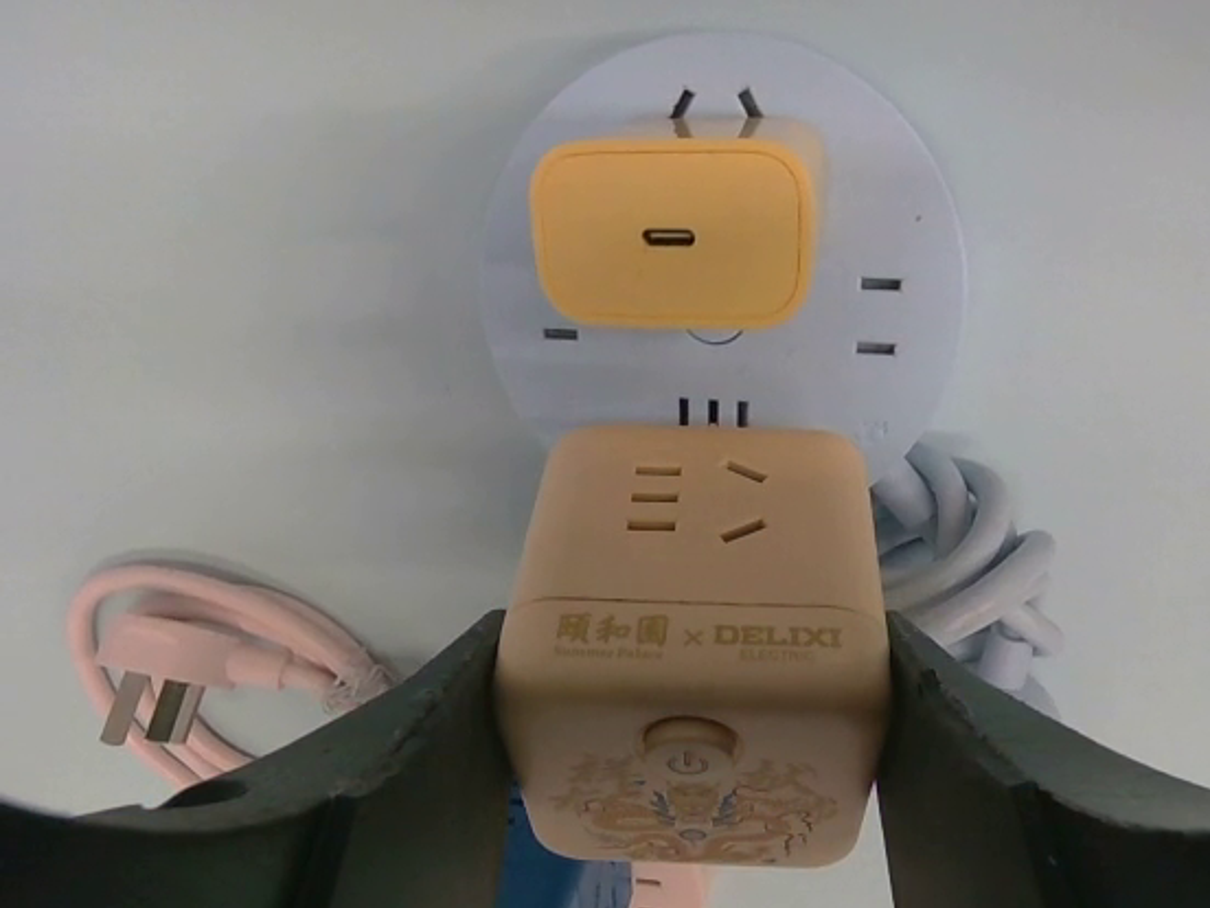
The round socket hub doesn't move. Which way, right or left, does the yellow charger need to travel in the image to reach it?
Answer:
Right.
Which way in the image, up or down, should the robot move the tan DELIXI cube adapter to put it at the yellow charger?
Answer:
Up.
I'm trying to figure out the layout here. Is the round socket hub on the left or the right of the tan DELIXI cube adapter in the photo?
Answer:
Right.
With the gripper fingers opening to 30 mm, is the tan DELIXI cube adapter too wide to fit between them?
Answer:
Yes.
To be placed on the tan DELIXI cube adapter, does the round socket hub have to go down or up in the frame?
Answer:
Down.
